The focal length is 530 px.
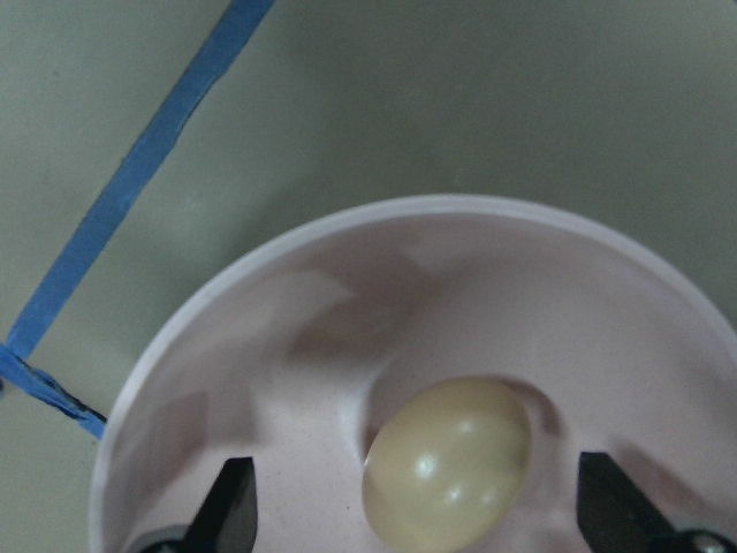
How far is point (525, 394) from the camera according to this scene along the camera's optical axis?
176 millimetres

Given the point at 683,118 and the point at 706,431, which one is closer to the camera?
the point at 706,431

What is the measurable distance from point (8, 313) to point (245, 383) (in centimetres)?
8.6

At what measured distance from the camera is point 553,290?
146 mm

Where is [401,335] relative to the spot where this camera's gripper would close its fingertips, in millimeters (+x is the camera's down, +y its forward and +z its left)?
(-39, 14, 3)

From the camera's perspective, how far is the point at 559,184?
0.17 m

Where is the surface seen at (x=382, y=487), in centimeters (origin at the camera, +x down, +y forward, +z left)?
(6.1, 15.6, -0.3)

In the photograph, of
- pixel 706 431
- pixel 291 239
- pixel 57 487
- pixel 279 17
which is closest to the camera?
pixel 291 239

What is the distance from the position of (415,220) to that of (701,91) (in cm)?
12.6

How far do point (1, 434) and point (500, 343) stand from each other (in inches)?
6.68

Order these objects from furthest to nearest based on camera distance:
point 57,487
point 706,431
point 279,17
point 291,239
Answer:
point 57,487
point 279,17
point 706,431
point 291,239

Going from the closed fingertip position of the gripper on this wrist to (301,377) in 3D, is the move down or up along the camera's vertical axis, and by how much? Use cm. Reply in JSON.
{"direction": "up", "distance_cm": 2.6}

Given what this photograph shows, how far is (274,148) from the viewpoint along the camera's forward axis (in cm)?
16.8

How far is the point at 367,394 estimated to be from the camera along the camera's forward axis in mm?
178

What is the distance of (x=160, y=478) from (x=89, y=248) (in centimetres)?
8.2

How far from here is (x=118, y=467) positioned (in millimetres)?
110

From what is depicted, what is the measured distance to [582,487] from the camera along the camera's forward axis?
0.474ft

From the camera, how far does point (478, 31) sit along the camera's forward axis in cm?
16.4

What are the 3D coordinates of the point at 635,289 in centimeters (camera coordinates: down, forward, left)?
(0.2, 11.8, -5.8)

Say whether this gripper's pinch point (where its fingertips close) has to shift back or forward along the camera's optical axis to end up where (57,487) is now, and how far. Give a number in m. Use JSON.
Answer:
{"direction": "forward", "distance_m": 0.024}

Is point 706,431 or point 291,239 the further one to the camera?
point 706,431

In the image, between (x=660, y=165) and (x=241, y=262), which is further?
(x=660, y=165)

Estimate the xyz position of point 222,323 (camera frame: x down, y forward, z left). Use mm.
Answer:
(10, 122, 34)

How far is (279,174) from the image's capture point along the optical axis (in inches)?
6.66

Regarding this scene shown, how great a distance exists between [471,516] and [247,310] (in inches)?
3.38

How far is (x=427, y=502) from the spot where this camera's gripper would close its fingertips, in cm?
1.2

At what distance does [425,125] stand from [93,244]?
0.11m
